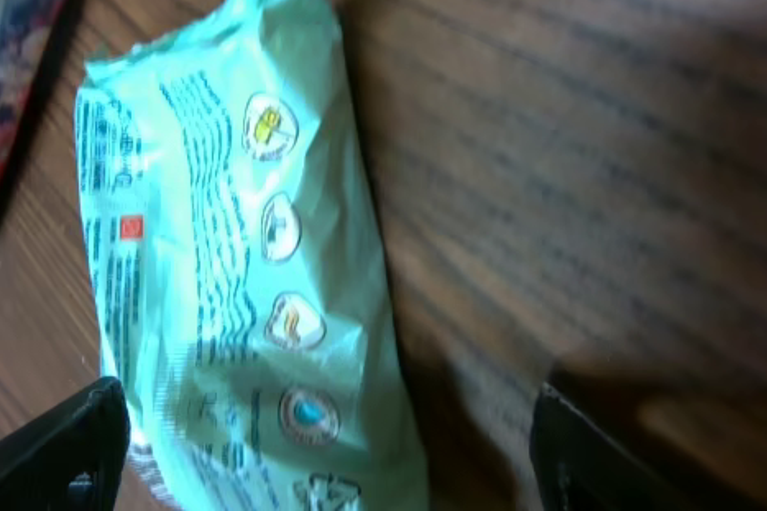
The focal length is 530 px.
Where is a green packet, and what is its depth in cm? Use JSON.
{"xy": [235, 245], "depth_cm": 10.1}
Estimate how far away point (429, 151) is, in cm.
10.3
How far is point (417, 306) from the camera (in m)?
0.108
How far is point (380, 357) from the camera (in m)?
0.100
